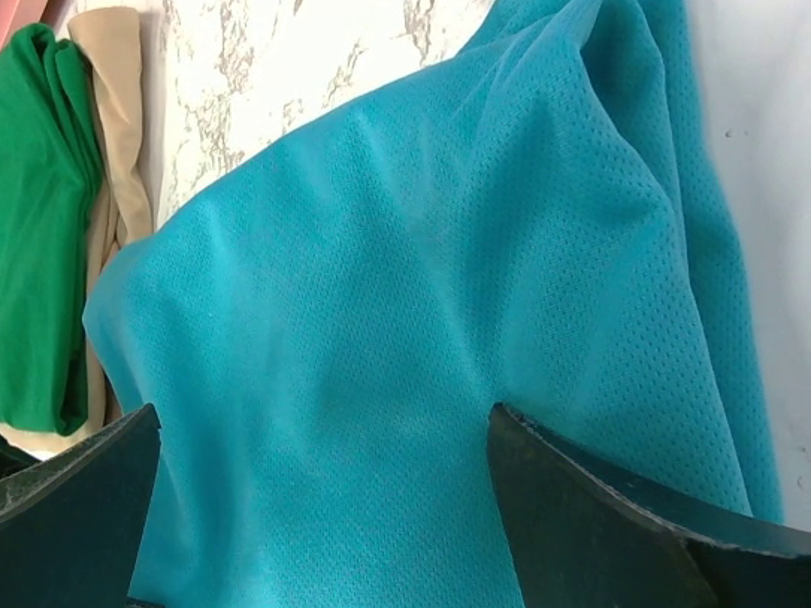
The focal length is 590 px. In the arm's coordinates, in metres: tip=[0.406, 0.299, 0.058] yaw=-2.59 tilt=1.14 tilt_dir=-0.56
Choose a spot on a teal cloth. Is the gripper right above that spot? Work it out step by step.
Teal cloth: at (421, 341)
Where the gripper would land: (369, 420)
Gap right in the image ≈ 0.018 m
Gap up in the image ≈ 0.020 m
Image right, in the arm's axes = (cos(yaw), sin(yaw)) = (cos(-2.59), sin(-2.59)) = (-0.852, -0.524)
Image up, in the arm's axes = (-sin(yaw), cos(yaw)) = (0.524, -0.852)
Move = gap right · image right + gap up · image up = 0.018 · (-0.852, -0.524) + 0.020 · (0.524, -0.852) = (-0.005, -0.026) m
Target = tip + move = (0.406, 0.299) + (-0.005, -0.026) = (0.401, 0.273) m
Distance to move = √((-0.005)² + (-0.026)²) = 0.026 m
Lined up (within 0.02 m)? 0.026 ≥ 0.02, so no
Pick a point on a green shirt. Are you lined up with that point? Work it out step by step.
Green shirt: at (5, 236)
Where the gripper would land: (369, 420)
Gap right in the image ≈ -0.254 m
Gap up in the image ≈ 0.096 m
Image right, in the arm's axes = (cos(yaw), sin(yaw)) = (cos(-2.59), sin(-2.59)) = (-0.852, -0.524)
Image up, in the arm's axes = (-sin(yaw), cos(yaw)) = (0.524, -0.852)
Move = gap right · image right + gap up · image up = -0.254 · (-0.852, -0.524) + 0.096 · (0.524, -0.852) = (0.267, 0.051) m
Target = tip + move = (0.406, 0.299) + (0.267, 0.051) = (0.673, 0.350) m
Distance to move = √(0.267² + 0.051²) = 0.272 m
Lined up (within 0.02 m)? 0.272 ≥ 0.02, so no
